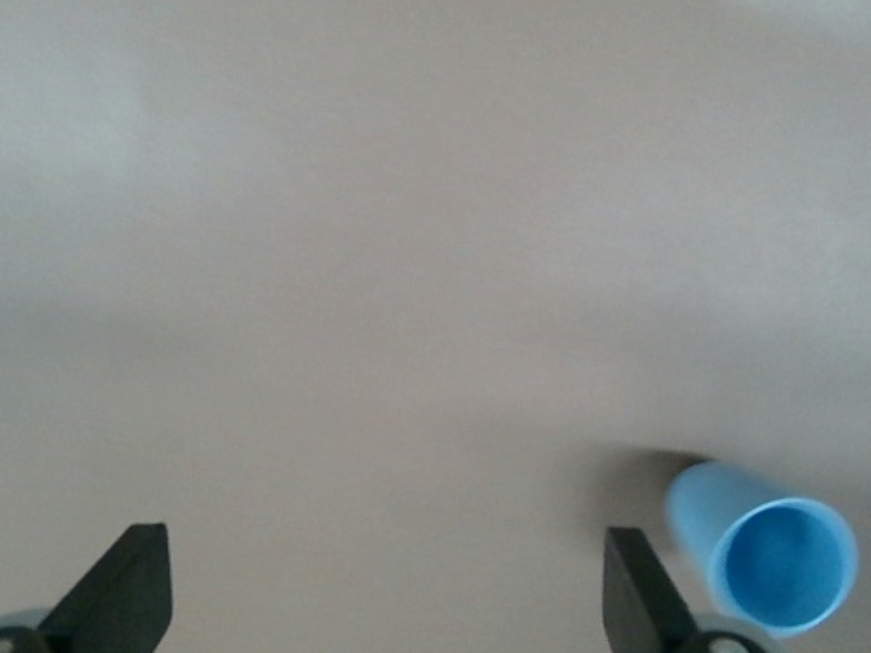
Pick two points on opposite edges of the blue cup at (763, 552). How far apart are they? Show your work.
Physical size ≈ 11.7 cm
Endpoints: (665, 505), (847, 593)
Size in the image = √((847 - 665)² + (593 - 505)²) = 202 px
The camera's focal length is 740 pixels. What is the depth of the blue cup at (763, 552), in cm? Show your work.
Distance = focal length · physical size / size in the image = 740 · 11.7 / 202 = 42.9 cm
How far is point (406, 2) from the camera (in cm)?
45.8
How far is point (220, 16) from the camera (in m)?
0.454
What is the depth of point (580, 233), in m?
0.478
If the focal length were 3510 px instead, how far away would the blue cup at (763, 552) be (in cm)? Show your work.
Distance = focal length · physical size / size in the image = 3510 · 11.7 / 202 = 203.3 cm
